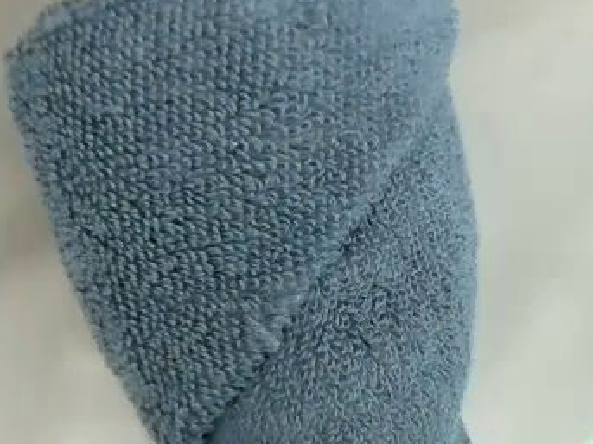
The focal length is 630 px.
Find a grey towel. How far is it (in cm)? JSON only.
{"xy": [272, 261], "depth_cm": 10.2}
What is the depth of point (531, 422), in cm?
30.9
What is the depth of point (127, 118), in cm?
9.3
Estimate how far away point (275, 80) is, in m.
0.093
